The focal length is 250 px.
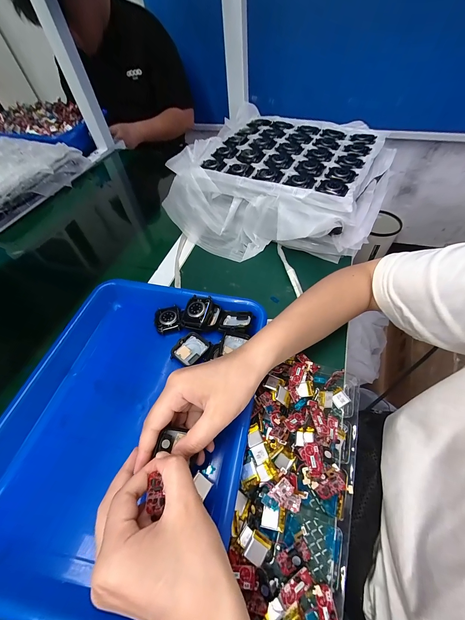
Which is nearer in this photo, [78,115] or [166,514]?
[166,514]

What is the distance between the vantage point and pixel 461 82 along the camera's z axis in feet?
2.045

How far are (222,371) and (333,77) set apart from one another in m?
1.046

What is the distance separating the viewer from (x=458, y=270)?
22.0 cm

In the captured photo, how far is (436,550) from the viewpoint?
18.5 centimetres

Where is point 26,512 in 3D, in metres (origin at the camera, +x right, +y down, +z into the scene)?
(-0.188, 0.189, 0.222)

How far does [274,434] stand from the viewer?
0.768 feet

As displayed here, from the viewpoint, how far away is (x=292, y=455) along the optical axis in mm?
234

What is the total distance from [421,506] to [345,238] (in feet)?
1.181

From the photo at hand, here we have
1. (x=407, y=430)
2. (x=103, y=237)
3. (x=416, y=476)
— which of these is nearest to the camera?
(x=416, y=476)

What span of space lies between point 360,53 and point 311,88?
0.729 ft

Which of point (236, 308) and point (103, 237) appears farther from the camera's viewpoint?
point (103, 237)

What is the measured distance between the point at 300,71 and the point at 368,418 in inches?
40.36

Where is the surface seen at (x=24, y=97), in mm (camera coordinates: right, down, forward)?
(-981, -995, 1337)

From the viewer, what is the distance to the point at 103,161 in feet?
2.691

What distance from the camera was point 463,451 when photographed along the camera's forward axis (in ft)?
0.655

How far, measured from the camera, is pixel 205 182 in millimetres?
455

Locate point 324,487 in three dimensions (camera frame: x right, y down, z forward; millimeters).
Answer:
(87, 170, 214)

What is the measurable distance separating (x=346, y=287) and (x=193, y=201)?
0.315m

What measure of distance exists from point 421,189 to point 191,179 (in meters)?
1.028

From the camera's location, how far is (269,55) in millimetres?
783

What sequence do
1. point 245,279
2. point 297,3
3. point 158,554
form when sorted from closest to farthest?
point 158,554
point 245,279
point 297,3
